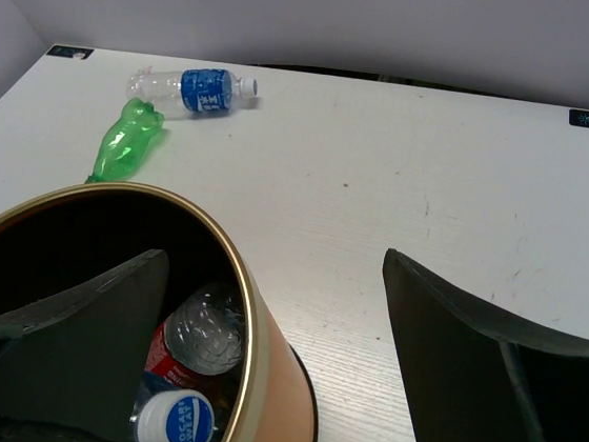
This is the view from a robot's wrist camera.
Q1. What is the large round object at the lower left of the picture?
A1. A bin holding bottles

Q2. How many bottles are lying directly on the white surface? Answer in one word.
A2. Two

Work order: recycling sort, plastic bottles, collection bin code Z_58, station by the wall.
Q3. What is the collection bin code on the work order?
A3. Z_58

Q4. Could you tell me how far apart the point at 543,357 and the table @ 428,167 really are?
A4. 53.2 cm

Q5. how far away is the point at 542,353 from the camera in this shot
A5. 6.3 cm

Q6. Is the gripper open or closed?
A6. It is open

